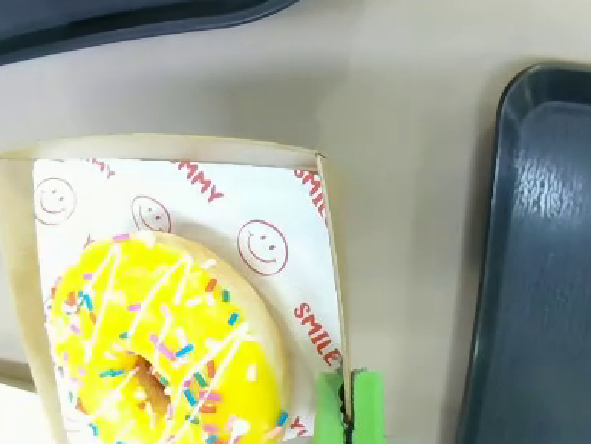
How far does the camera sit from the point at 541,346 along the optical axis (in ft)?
1.027

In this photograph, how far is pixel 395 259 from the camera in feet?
1.051

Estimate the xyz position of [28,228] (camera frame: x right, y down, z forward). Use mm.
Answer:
(-96, 1, 184)

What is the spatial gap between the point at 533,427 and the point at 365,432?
26.7 cm

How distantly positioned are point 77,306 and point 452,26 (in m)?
0.238

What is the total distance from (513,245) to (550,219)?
0.088 feet

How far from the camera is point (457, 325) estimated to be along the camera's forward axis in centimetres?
32.3

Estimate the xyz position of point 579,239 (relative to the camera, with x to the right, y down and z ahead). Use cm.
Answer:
(16.6, 0.9, 29.6)

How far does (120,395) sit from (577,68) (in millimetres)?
260

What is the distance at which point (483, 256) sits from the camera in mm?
300

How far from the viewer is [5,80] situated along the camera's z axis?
33.5cm

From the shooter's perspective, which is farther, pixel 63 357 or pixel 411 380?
pixel 411 380

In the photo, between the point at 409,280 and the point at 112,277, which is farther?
the point at 409,280

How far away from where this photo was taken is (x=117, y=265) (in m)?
0.161

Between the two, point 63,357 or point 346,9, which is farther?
point 346,9

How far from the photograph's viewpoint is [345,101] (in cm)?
30.5

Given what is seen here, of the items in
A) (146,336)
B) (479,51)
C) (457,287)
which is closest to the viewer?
(146,336)

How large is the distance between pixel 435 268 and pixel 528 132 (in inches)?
3.79

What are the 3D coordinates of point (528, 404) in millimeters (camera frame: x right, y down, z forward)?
(149, 117, 321)

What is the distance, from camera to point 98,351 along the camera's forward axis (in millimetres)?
168

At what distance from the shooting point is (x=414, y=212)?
1.026 ft

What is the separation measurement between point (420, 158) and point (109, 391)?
0.209m

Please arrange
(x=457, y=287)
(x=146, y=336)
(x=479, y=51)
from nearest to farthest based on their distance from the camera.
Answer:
(x=146, y=336)
(x=479, y=51)
(x=457, y=287)
